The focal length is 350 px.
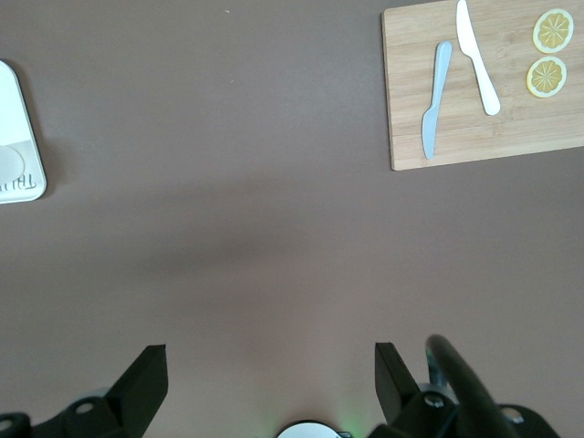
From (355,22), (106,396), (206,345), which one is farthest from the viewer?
(206,345)

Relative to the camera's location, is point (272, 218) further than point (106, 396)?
Yes

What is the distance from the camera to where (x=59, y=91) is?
548 mm

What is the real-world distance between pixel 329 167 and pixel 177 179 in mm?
251

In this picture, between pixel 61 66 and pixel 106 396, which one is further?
pixel 61 66

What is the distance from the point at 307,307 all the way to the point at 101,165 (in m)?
0.43

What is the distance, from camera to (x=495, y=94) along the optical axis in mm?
542

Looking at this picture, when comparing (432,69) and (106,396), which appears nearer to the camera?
(106,396)

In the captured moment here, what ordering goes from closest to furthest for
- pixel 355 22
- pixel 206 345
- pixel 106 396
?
pixel 106 396
pixel 355 22
pixel 206 345

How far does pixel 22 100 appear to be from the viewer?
547 millimetres

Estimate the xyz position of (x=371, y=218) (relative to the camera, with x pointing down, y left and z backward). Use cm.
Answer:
(-0.3, -13.2, -59.8)

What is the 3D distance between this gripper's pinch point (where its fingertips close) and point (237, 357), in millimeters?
543

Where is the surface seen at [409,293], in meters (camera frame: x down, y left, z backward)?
(0.131, -0.206, -0.631)

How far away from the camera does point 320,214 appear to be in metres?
0.60

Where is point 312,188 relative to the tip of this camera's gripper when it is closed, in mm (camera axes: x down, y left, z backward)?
(-113, -41, -422)

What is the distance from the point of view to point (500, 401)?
68.7 centimetres

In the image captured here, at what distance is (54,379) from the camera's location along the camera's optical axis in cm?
67.1

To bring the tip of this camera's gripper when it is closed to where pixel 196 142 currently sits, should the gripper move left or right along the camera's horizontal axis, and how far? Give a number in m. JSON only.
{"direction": "left", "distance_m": 0.146}

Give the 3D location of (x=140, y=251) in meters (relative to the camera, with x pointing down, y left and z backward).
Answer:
(0.054, 0.266, -0.611)

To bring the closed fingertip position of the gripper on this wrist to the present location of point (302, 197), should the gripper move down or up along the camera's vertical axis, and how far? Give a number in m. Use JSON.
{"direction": "up", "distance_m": 0.098}

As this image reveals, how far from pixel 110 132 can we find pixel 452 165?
556mm

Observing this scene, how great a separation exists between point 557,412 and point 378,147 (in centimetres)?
64.3

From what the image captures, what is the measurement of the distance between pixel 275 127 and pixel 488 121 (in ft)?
1.10

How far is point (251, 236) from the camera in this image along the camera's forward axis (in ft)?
1.99

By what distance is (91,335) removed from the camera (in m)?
0.65

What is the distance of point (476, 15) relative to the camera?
1.696 ft

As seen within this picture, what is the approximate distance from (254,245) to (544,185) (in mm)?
499
